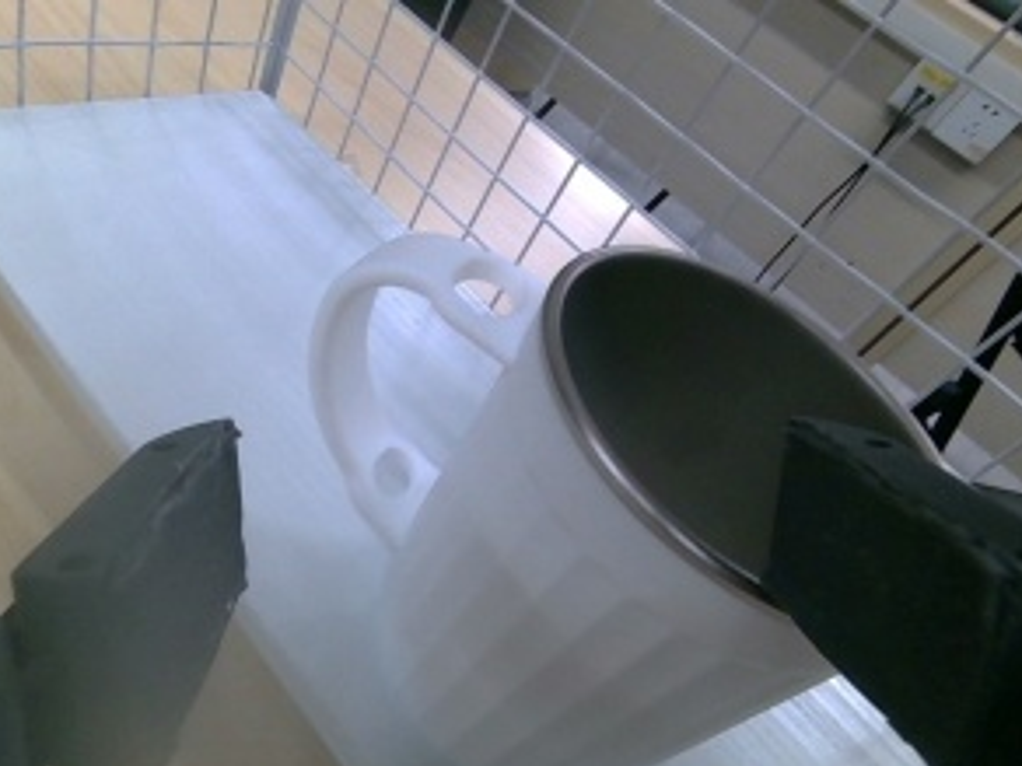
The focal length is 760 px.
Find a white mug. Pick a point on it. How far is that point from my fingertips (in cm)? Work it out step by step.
Where the fingertips would meet: pixel (499, 463), depth ≈ 11.2 cm
White mug: pixel (593, 641), depth ≈ 12.6 cm
Forward = object depth - fingertip depth = 12.6 - 11.2 = 1.4 cm
Right of the fingertips ≈ 1.7 cm
Down from the fingertips ≈ 3.0 cm
Straight-line distance = √(forward² + right² + down²) = √(1.4² + 1.7² + 3.0²) = 3.7 cm
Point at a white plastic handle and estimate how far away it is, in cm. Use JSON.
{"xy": [421, 264], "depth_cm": 14.8}
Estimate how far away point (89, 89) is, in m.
0.30
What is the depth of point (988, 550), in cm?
6.7
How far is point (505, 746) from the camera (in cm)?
15.9
